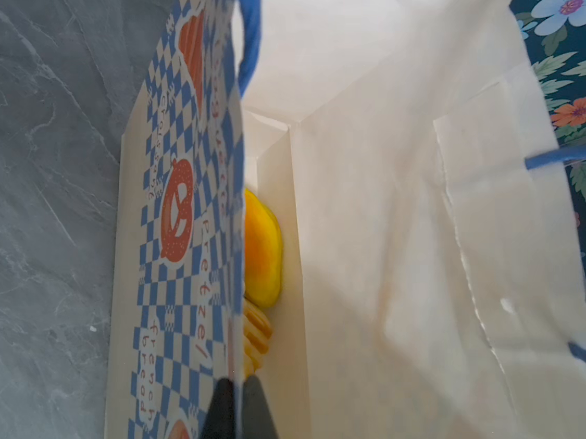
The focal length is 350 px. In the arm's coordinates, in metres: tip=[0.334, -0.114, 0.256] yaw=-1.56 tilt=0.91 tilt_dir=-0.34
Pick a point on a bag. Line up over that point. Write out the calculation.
Bag: at (350, 93)
Going straight down, the gripper lands at: (128, 359)
Offset right in the image ≈ 0.119 m
Offset up in the image ≈ 0.175 m
Image right, in the arm's axes = (cos(yaw), sin(yaw)) = (cos(-1.56), sin(-1.56)) = (0.011, -1.000)
Image up, in the arm's axes = (-sin(yaw), cos(yaw)) = (1.000, 0.011)
Move = offset right · image right + offset up · image up = 0.119 · (0.011, -1.000) + 0.175 · (1.000, 0.011) = (0.176, -0.117) m
Goal = tip + move = (0.334, -0.114) + (0.176, -0.117) = (0.510, -0.231) m
Distance to move = √(0.176² + (-0.117)²) = 0.211 m
Lined up already (within 0.02 m)? 0.211 ≥ 0.02, so no
